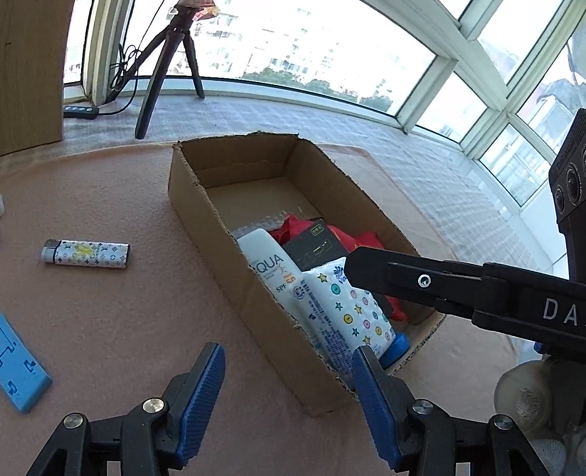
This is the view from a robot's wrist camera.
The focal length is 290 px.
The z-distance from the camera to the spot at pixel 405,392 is eight centimetres.
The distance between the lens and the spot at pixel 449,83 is eighty-nine centimetres.
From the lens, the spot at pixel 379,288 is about twelve centimetres away.
